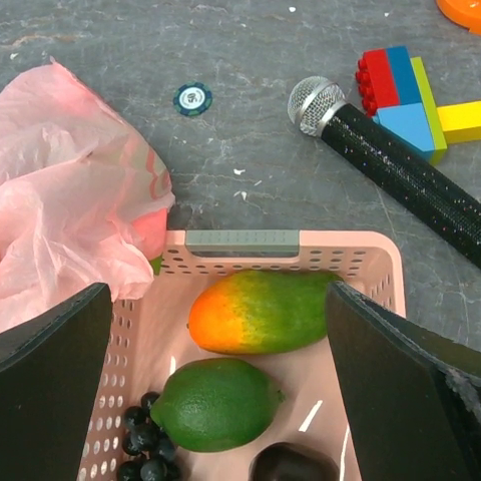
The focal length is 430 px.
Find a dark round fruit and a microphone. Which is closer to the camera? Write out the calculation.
Dark round fruit: at (295, 463), depth: about 27.8 cm
Microphone: at (410, 185), depth: about 34.9 cm
Compare the depths: 27.8 < 34.9
Answer: dark round fruit
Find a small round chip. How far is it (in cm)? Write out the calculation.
Location: (191, 97)
Edges: (179, 112), (205, 86)
Span in the image = sqrt((205 - 179)^2 + (112 - 86)^2) = 37 px
Real span: about 3.9 cm
Depth = focal length * real span / span in the image = 430 * 3.9 / 37 = 45.3 cm
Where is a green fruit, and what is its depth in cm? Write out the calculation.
Location: (213, 404)
Edges: (175, 444), (253, 366)
Span in the image = sqrt((253 - 175)^2 + (444 - 366)^2) = 110 px
Real span: about 7.4 cm
Depth = focal length * real span / span in the image = 430 * 7.4 / 110 = 28.9 cm
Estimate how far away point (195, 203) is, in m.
0.405
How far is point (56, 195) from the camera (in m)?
0.256
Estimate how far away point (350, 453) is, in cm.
31.4
